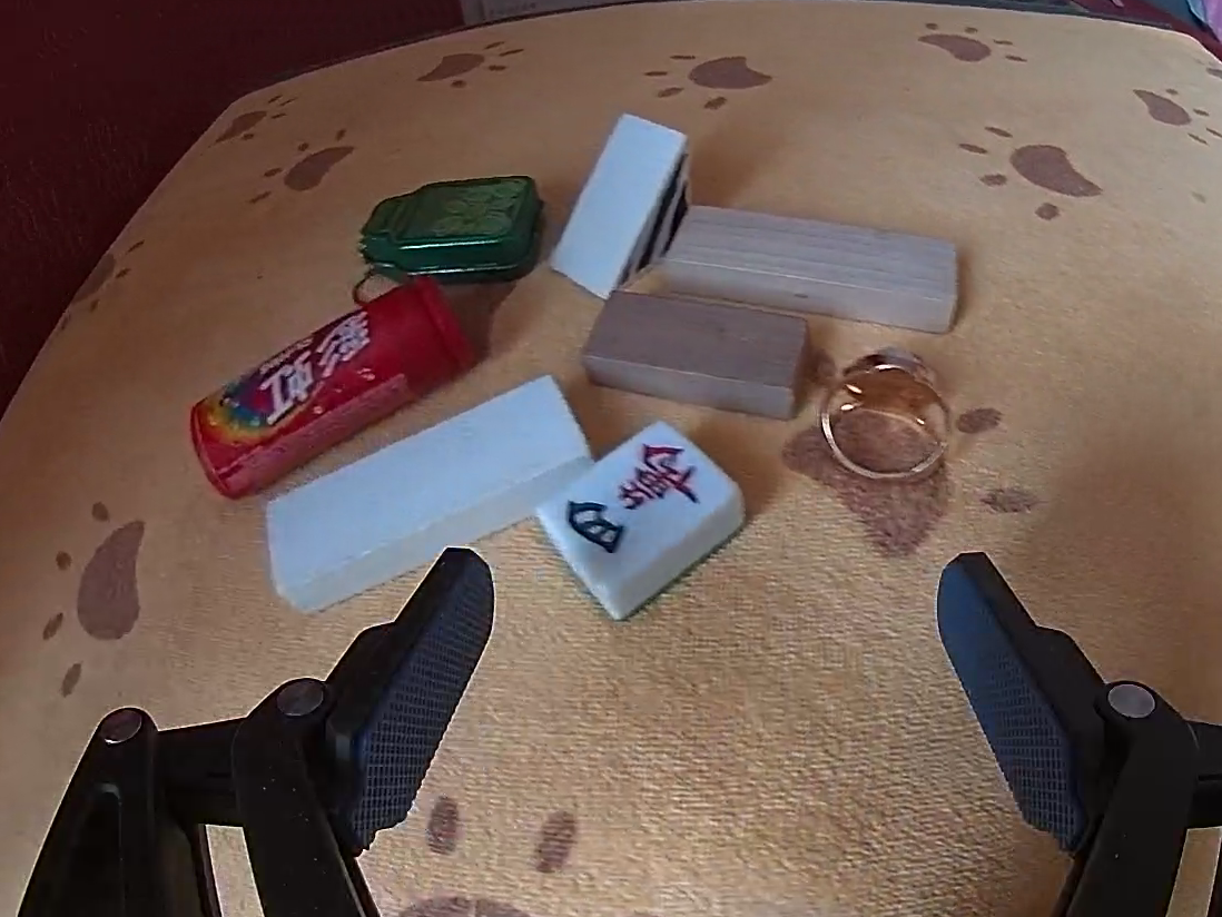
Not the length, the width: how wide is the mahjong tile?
3.9 cm

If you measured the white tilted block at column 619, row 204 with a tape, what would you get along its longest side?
6.0 cm

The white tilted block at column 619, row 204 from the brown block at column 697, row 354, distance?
6.5 cm

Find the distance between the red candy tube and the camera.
17.0 cm

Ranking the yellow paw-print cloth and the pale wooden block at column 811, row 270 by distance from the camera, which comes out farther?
the pale wooden block

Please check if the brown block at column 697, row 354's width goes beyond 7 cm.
no

